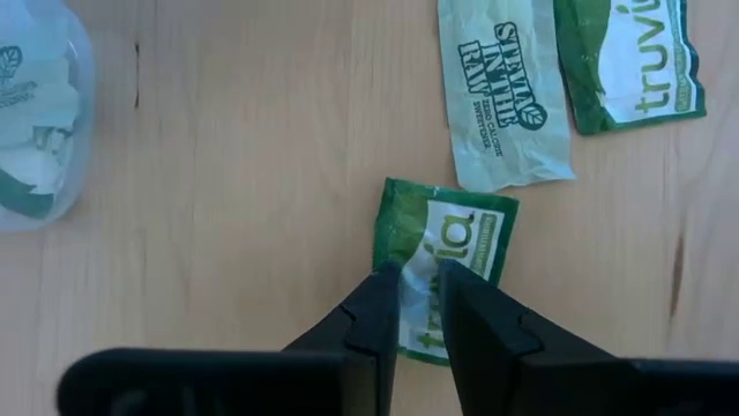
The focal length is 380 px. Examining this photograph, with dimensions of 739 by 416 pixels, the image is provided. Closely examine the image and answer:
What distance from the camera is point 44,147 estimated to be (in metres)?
0.11

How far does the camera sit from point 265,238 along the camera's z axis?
0.11 metres

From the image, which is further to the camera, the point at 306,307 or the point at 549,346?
the point at 306,307

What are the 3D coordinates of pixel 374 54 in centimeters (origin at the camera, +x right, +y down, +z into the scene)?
(0.0, -4.7, 11.1)

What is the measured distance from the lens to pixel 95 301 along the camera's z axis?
112mm

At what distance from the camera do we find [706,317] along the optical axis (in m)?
0.10

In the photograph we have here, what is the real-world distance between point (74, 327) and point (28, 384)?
0.02 meters

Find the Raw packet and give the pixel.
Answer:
(502, 98)

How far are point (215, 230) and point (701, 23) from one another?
0.15 meters

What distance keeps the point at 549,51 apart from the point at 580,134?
0.084 feet

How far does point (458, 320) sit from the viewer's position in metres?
0.08

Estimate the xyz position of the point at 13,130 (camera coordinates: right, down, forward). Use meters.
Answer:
(-0.104, -0.024, 0.107)

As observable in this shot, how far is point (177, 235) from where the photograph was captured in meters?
0.11

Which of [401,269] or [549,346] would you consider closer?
[549,346]

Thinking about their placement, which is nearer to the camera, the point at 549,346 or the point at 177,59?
the point at 549,346

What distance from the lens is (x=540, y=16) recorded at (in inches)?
4.24

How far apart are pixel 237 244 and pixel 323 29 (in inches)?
2.72

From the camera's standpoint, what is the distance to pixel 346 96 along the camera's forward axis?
11.1cm
